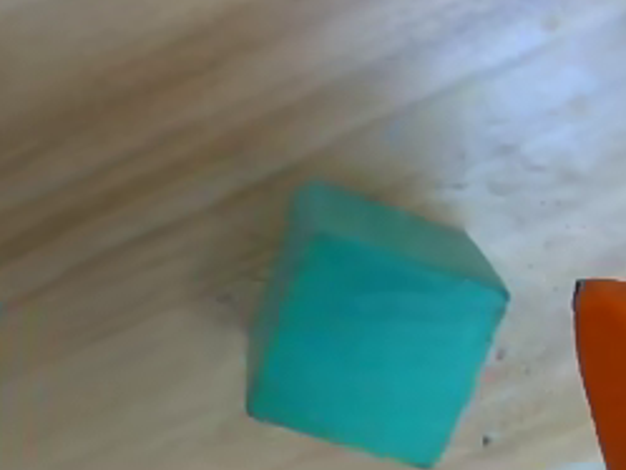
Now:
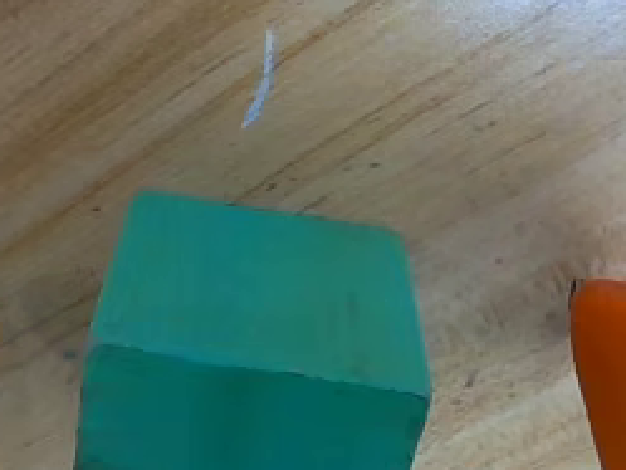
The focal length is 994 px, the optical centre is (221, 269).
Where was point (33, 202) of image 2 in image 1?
[230, 180]
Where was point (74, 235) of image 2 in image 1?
[252, 208]
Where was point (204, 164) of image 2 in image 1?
[351, 170]
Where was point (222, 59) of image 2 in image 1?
[378, 100]
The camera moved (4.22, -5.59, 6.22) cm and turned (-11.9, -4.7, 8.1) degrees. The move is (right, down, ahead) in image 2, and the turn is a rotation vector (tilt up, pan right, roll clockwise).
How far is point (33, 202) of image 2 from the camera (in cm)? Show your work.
Same point in image 1: (230, 180)
Lens distortion: small
Corrected for the turn = (230, 180) rotated by (11.9, 4.7, -8.1) degrees = (286, -42)
Disparity in x = 286 - 33 = 253 px
Pixels from centre = 286 - 221 = 65 px
Depth = (focal length * move right - pixels from centre * move ahead) / disparity = (994 * 4.22 - 65 * 6.22) / 253 = (4194.68 - 404.3) / 253 = 3790.38 / 253 = 15.0 cm
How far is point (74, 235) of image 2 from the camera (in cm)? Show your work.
Same point in image 1: (252, 208)
Lens distortion: small
Corrected for the turn = (252, 208) rotated by (11.9, 4.7, -8.1) degrees = (312, -15)
Disparity in y = -15 - 235 = -250 px
Pixels from centre = -15 - 269 = -284 px
Depth = (focal length * move down - pixels from centre * move ahead) / disparity = (994 * (-5.59) - (-284) * 6.22) / (-250) = (-5556.46 - (-1766.48)) / (-250) = -3789.98 / (-250) = 15.2 cm
